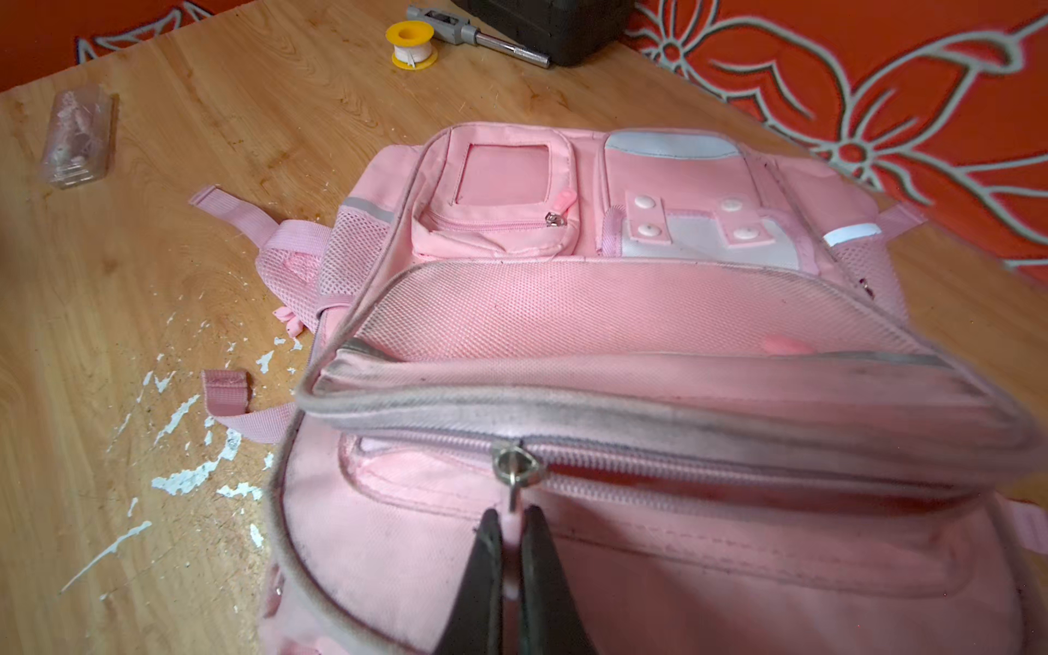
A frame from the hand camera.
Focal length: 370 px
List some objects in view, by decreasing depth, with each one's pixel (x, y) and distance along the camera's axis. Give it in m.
1. gray metal tool: [448, 27], 0.465 m
2. yellow tape spool: [408, 37], 0.458 m
3. black plastic case: [568, 31], 0.414 m

